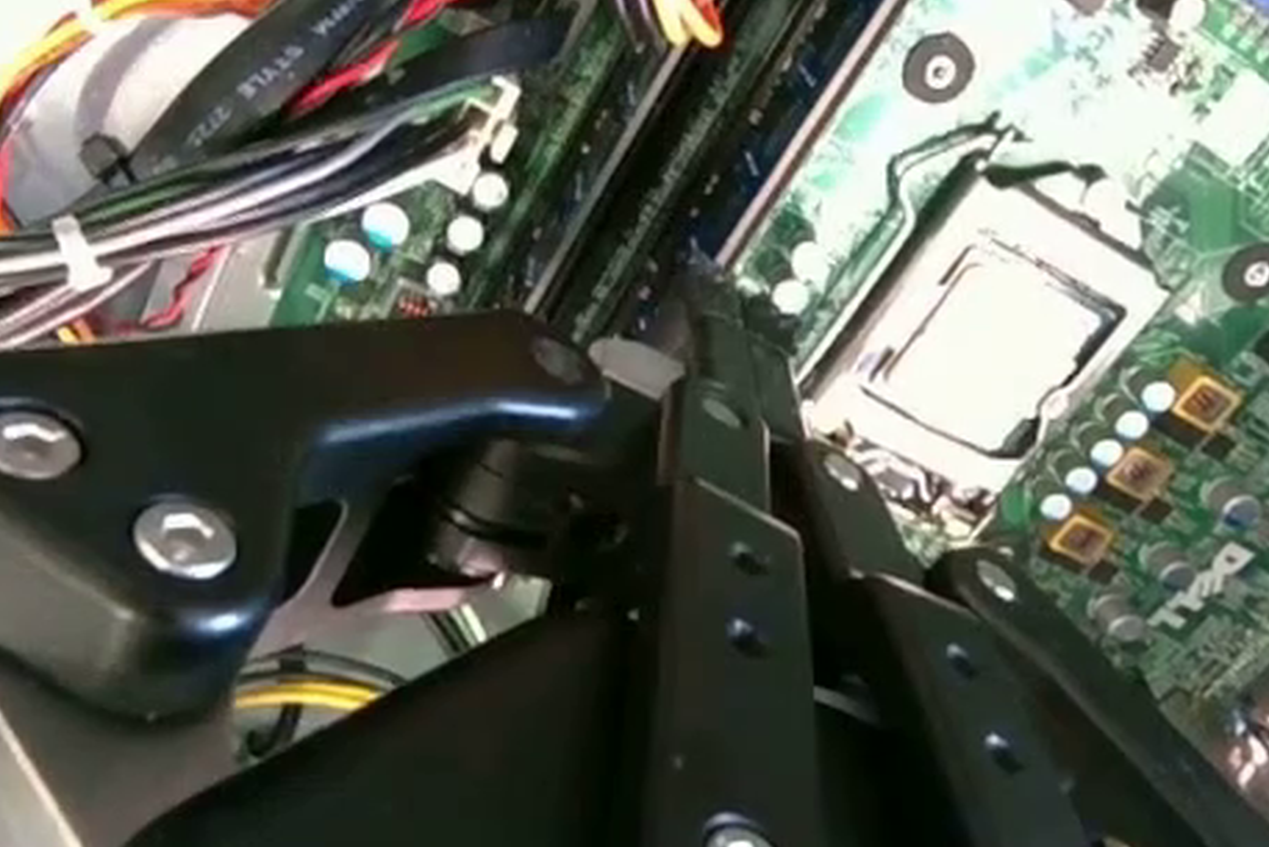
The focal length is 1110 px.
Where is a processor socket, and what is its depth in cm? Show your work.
Position in the image: (1014, 301)
Opposite edges: (884, 448), (1084, 224)
Apparent span = √((1084 − 884)² + (448 − 224)²) = 300 px
Physical span ≈ 5.4 cm
Distance = focal length × physical span / apparent span = 1110 × 5.4 / 300 = 20.0 cm
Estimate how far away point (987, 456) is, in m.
0.215
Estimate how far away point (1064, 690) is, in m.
0.105
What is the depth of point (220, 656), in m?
0.069
